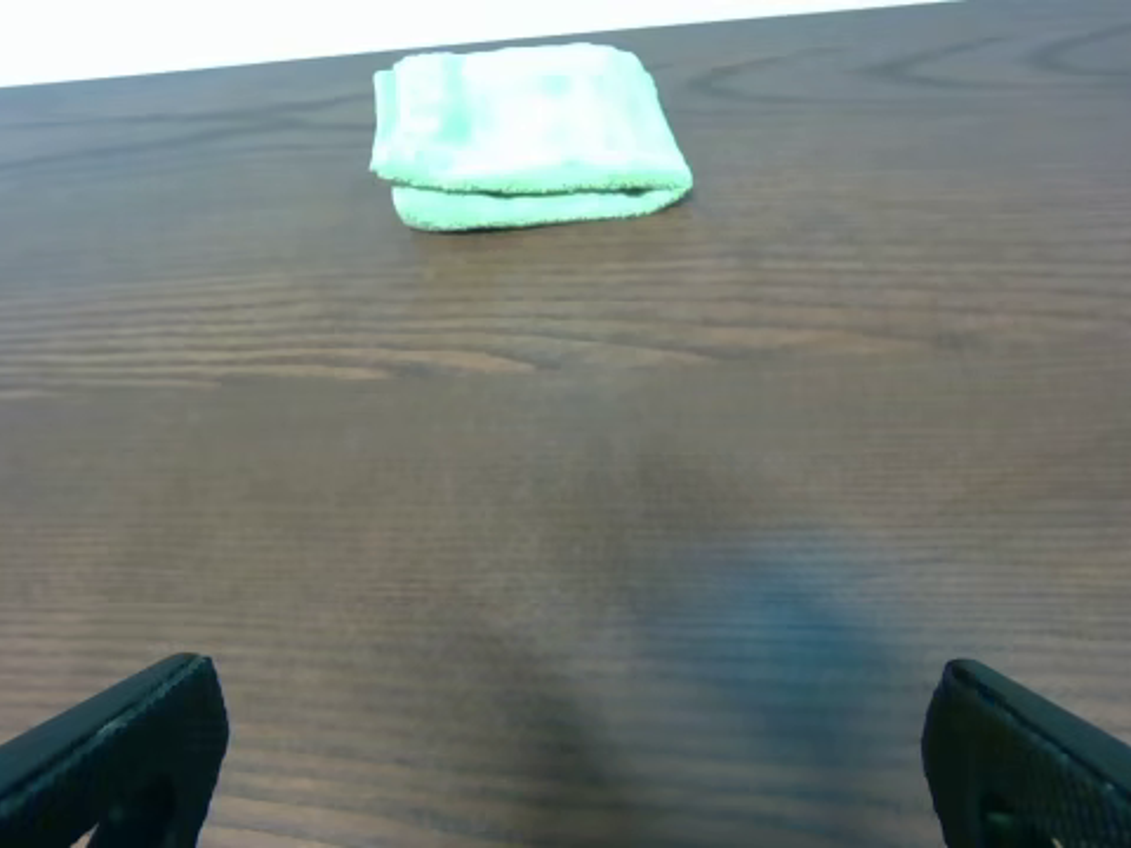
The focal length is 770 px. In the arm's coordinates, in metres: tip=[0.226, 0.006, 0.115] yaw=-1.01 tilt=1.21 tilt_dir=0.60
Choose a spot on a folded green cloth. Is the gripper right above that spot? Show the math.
Folded green cloth: pixel (526, 137)
Going straight down, the gripper lands: below the picture
Offset right in the picture ≈ -0.030 m
Offset up in the picture ≈ 0.320 m
Picture right, in the arm's axes = (cos(yaw), sin(yaw)) = (cos(-1.01), sin(-1.01)) = (0.532, -0.847)
Picture up, in the arm's axes = (-sin(yaw), cos(yaw)) = (0.847, 0.532)
Move = offset right × picture right + offset up × picture up = -0.030 × (0.532, -0.847) + 0.320 × (0.847, 0.532) = (0.255, 0.196) m
Goal = tip + move = (0.226, 0.006) + (0.255, 0.196) = (0.481, 0.202) m
Distance to move = √(0.255² + 0.196²) = 0.322 m
Lined up (within 0.02 m)? 0.322 ≥ 0.02, so no
